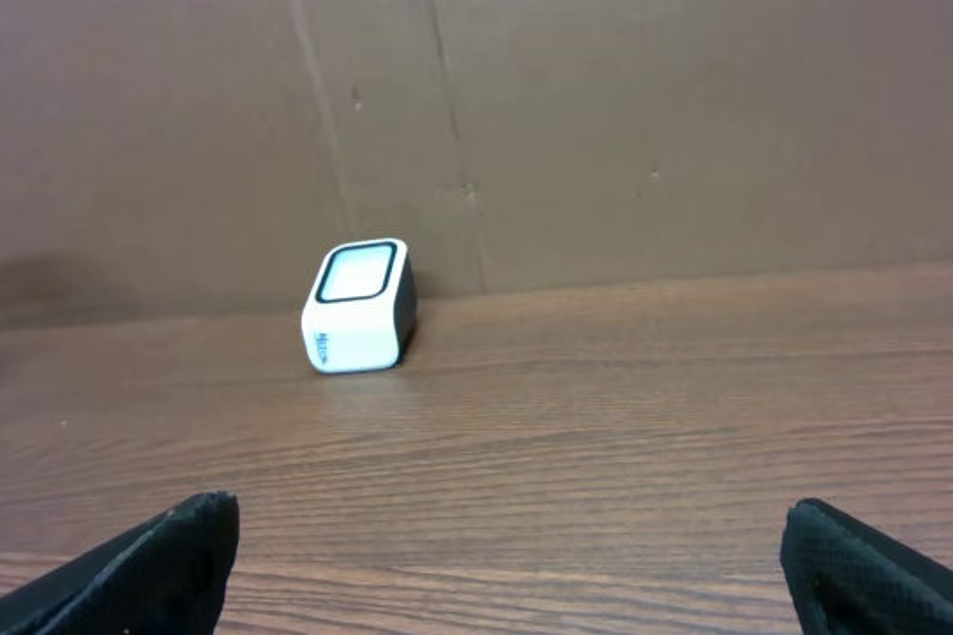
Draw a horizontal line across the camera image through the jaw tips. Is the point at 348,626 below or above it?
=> below
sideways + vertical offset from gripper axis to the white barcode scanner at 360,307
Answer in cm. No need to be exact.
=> 14 centimetres to the left, 13 centimetres down
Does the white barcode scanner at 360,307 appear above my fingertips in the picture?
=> yes
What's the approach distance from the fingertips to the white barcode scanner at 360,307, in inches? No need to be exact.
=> 16 inches
